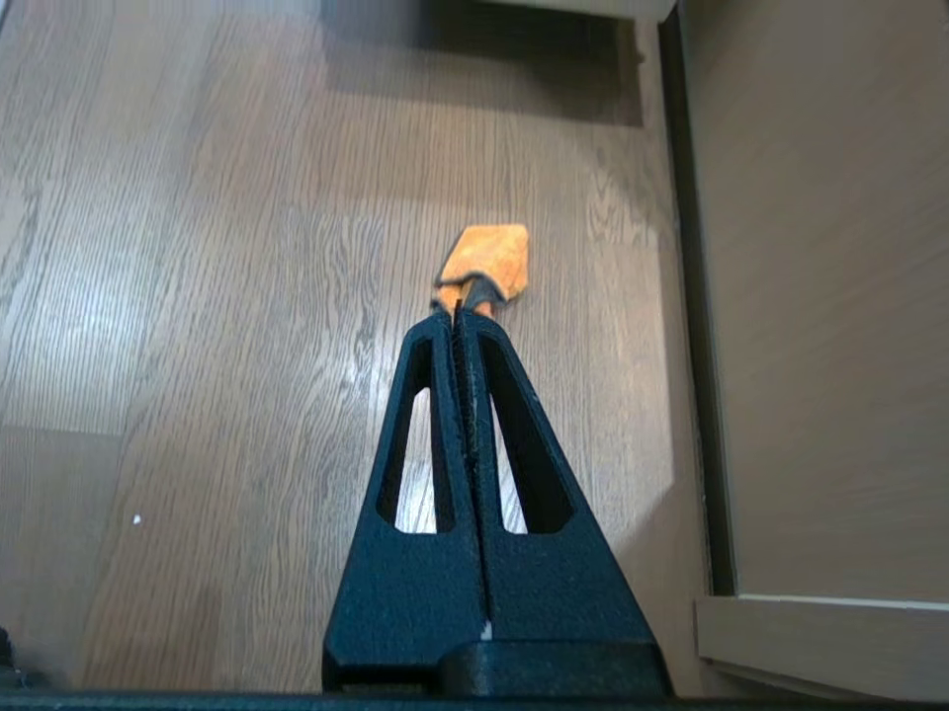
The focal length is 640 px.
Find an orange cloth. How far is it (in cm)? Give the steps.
Position in the image: (490, 250)
Endpoints: (443, 268), (526, 268)
Apparent span = 526 − 443 = 83 px
Physical span ≈ 10.1 cm
Depth = focal length × physical span / apparent span = 640 × 10.1 / 83 = 77.9 cm
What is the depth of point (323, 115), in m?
0.841
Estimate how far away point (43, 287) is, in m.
0.719
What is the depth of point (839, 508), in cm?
49.6
